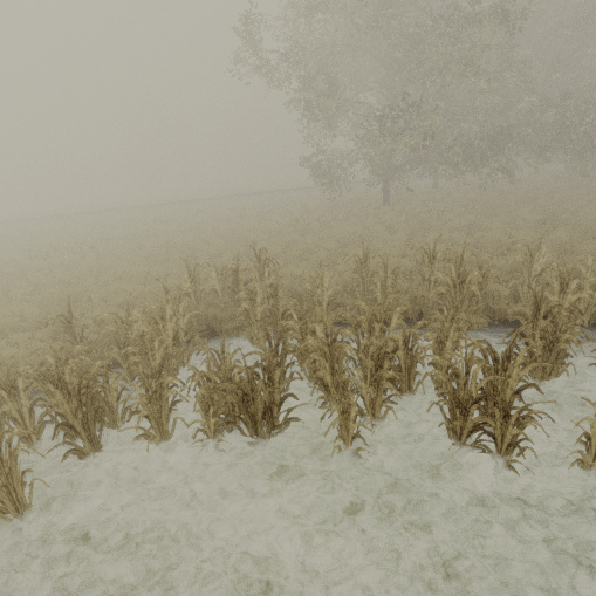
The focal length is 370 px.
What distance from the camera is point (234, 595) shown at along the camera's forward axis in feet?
13.5

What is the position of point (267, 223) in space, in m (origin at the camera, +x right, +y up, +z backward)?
(-1.72, 4.06, -20.20)

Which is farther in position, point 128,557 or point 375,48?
point 375,48

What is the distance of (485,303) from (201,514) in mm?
6829

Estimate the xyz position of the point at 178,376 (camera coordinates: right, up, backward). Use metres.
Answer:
(-2.54, -1.65, -7.72)

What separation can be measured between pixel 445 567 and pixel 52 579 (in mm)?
4560

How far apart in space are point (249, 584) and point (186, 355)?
4427mm

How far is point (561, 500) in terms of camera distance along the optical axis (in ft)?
16.0

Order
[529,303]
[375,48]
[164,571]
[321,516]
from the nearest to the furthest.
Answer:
1. [164,571]
2. [321,516]
3. [529,303]
4. [375,48]

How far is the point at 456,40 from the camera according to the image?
15353 mm

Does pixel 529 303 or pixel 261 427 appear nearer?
pixel 261 427

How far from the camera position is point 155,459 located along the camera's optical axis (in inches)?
230

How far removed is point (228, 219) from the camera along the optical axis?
912 inches

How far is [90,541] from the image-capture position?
465 cm

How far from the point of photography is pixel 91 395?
5386 mm

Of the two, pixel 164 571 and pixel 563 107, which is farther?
pixel 563 107

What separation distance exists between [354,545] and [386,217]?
16.9 m

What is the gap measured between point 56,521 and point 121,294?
21.8 feet

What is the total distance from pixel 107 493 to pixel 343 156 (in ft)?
76.2

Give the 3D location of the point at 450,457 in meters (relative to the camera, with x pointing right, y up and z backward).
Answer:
(2.18, -2.31, -5.59)

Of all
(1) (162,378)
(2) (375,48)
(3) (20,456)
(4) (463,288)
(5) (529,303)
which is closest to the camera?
(1) (162,378)

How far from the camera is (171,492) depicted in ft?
17.5
